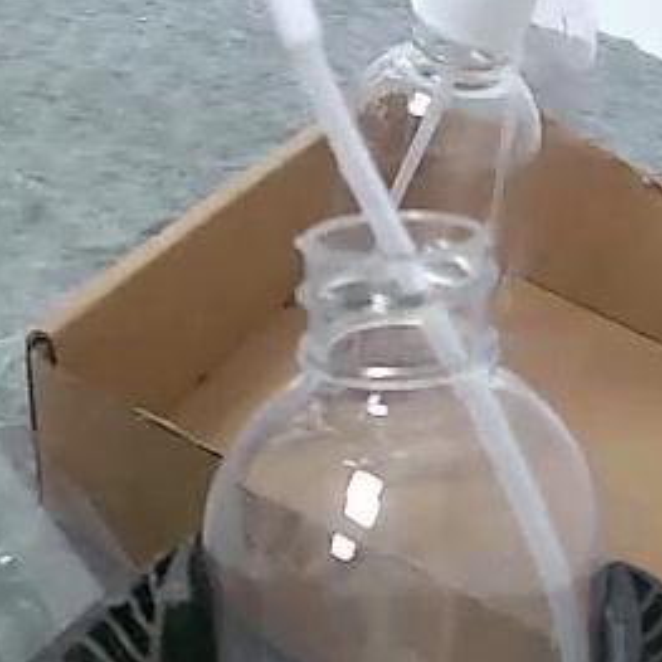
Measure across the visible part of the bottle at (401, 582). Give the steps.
True span ~ 4.2 cm
Opposite edges: (215, 582), (590, 582)
Apparent span = 590 - 215 = 375 px
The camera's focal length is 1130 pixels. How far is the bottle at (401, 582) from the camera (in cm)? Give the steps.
Distance = focal length * true span / apparent span = 1130 * 4.2 / 375 = 12.7 cm
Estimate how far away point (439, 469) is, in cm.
12.0
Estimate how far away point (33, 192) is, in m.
0.36
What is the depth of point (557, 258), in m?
0.35
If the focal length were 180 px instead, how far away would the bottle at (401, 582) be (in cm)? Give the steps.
Distance = focal length * true span / apparent span = 180 * 4.2 / 375 = 2.0 cm
